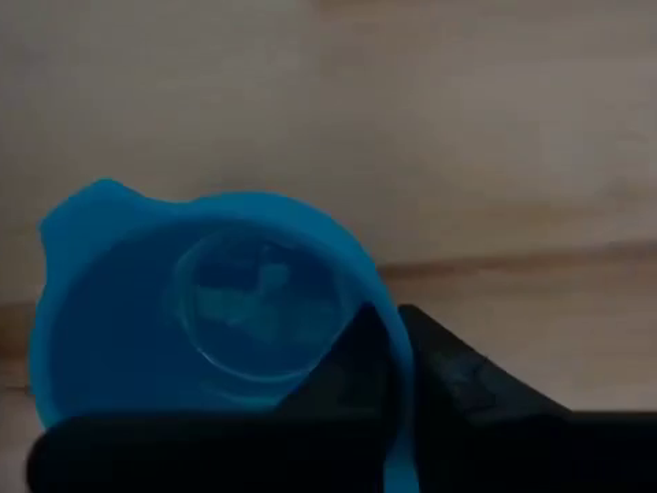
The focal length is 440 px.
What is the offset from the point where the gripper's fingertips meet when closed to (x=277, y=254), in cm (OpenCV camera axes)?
(-3.0, -1.8, 0.6)

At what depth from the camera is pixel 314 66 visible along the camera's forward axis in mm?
108

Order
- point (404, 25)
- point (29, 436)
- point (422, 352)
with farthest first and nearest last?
point (29, 436) > point (404, 25) > point (422, 352)

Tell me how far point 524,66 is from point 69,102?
0.113 metres

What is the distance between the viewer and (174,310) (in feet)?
0.382

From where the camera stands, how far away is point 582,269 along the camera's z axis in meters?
0.118

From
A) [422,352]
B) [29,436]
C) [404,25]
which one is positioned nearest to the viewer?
[422,352]

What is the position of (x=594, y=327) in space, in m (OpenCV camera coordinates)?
(0.077, 0.024, 0.122)

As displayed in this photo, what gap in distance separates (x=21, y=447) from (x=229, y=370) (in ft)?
0.259

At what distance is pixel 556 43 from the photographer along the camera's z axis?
0.338 feet

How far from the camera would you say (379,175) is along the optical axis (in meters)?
0.114

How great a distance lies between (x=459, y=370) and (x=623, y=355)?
0.283 feet

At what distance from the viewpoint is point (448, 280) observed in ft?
0.397

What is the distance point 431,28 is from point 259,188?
5.8 centimetres

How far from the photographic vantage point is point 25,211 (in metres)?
0.122

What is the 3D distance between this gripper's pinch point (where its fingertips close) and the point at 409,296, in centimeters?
1.7

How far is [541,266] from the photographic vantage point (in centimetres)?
11.8

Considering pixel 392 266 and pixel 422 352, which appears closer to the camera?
pixel 422 352

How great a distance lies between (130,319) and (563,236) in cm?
11.3

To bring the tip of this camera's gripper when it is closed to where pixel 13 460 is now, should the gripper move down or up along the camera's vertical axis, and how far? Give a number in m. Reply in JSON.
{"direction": "down", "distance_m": 0.048}

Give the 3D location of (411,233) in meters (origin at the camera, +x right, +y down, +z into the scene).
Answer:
(0.022, -0.003, 0.118)

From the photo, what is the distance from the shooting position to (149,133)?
0.115 m

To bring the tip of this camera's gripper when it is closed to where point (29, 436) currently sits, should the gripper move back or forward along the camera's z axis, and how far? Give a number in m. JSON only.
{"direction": "forward", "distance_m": 0.034}

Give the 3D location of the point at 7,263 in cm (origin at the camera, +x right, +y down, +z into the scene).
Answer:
(-8.8, 0.5, 12.7)

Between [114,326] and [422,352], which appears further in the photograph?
[114,326]

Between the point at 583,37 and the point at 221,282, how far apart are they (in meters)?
0.108
